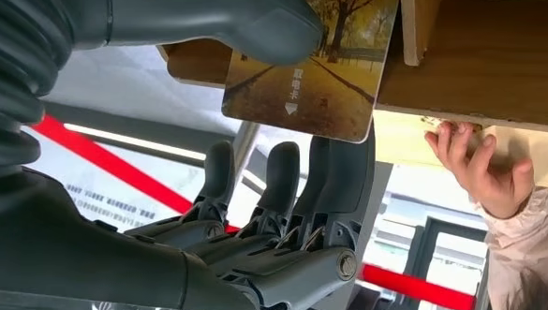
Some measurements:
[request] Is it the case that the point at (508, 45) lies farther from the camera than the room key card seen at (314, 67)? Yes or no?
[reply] no
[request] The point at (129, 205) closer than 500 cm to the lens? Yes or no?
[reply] yes
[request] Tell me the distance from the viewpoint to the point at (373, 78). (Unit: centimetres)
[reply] 12.3 cm
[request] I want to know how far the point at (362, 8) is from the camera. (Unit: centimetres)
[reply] 12.5 cm
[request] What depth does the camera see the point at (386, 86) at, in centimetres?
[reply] 12.4 cm
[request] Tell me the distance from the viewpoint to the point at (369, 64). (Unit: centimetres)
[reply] 12.4 cm
